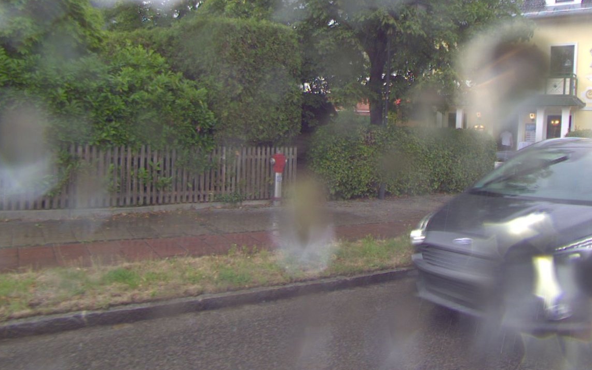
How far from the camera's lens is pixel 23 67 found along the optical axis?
7466 millimetres

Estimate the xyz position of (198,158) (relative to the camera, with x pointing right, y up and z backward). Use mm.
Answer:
(-1737, 471, -9177)

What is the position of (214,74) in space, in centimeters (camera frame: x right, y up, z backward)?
(-145, 188, -897)

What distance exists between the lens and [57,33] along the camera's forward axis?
25.4 feet

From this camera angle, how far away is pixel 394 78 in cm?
1279

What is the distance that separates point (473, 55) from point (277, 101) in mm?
4454

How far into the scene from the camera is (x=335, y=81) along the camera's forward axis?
10.6 meters

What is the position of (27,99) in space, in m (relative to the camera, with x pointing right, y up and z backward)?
(-3.85, 1.18, -7.41)

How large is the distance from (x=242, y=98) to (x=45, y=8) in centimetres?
340

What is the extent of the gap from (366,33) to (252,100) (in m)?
5.09

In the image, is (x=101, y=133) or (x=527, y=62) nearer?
(x=101, y=133)

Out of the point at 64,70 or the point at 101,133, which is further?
the point at 101,133

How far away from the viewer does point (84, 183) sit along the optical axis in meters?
8.16

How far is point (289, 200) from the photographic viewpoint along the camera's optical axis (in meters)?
10.1

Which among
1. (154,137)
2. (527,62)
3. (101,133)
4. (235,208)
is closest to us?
(101,133)

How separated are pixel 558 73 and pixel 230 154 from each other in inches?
663

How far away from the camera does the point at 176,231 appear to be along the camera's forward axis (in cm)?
905

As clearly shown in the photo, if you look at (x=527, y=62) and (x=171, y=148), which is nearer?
(x=171, y=148)

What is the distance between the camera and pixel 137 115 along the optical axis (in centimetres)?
837

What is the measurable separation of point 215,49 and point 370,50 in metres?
5.41

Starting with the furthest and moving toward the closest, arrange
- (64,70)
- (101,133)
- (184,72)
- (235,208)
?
(184,72), (235,208), (101,133), (64,70)

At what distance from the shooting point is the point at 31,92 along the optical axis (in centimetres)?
743

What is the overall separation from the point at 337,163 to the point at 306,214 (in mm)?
2096
